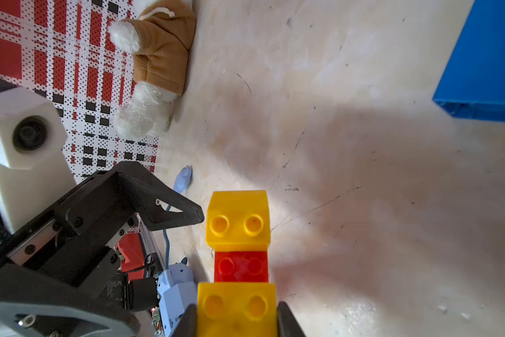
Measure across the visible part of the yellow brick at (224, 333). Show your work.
Real size ≈ 3.0 cm
Endpoints: (196, 333), (277, 333)
Size in pixels = 277 - 196 = 81 px
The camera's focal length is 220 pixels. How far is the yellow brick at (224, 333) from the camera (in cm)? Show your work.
Depth = focal length · real size / size in pixels = 220 · 3.0 / 81 = 8.1 cm
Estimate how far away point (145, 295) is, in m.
0.457
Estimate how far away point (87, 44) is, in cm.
55.4
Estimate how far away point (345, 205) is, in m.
0.159
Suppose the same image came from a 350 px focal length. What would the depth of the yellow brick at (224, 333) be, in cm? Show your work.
Depth = focal length · real size / size in pixels = 350 · 3.0 / 81 = 13.0 cm
